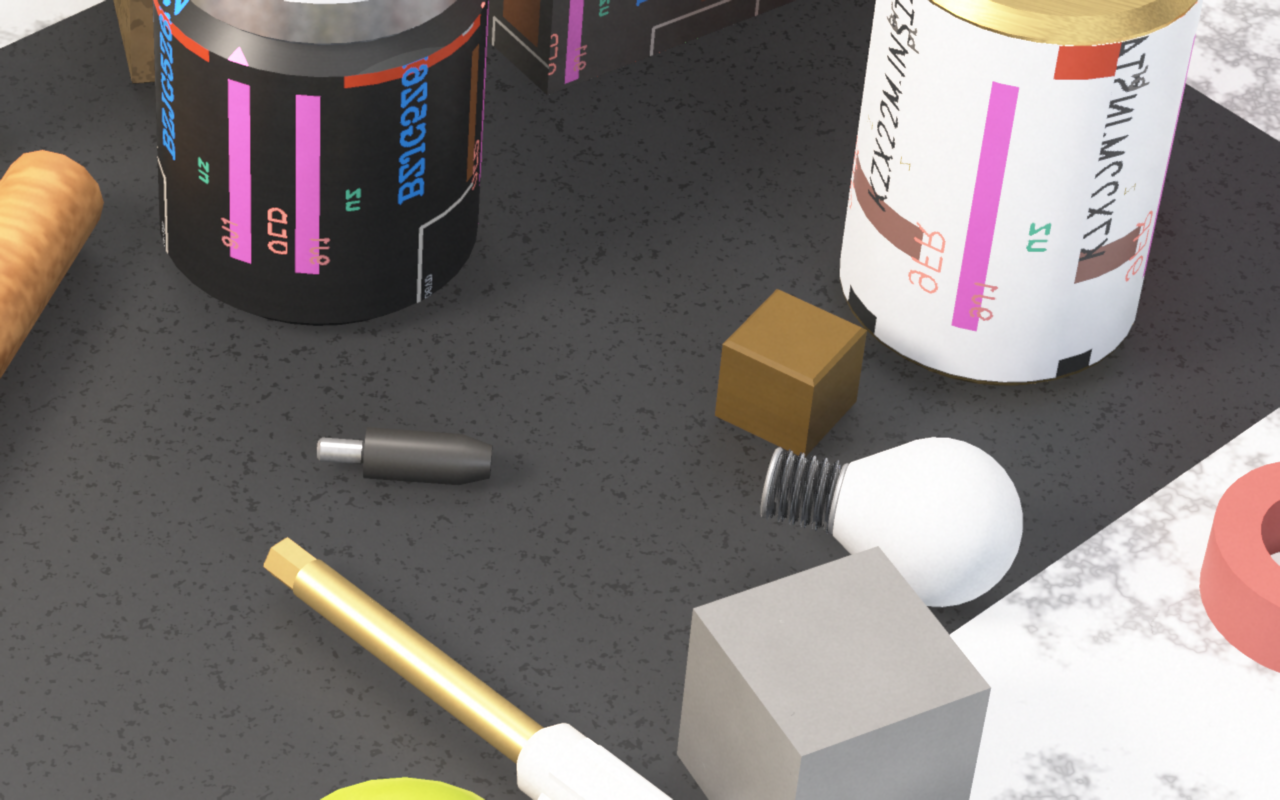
what's the gap in depth from the cube seen at (830, 691) to point (223, 314)
Tell me briefly. My estimate is 14.0 centimetres.
So how far away from us is the bulb seen at (909, 512) in this picture? Tell me briefly. 77.1 centimetres or so.
Estimate the distance between the camera and the plug seen at (412, 456). Tell me briefly. Estimated at 80.5 centimetres.
Can you tell how far point (851, 620) is from the camera? Tell me briefly. Estimated at 72.7 centimetres.
Between the cube seen at (830, 691) and the bulb seen at (909, 512), how far is it? Tell me briefly. Just about 7.1 centimetres.
What distance is point (937, 233) from the camera at? Tell me briefly. I'd estimate 82.2 centimetres.
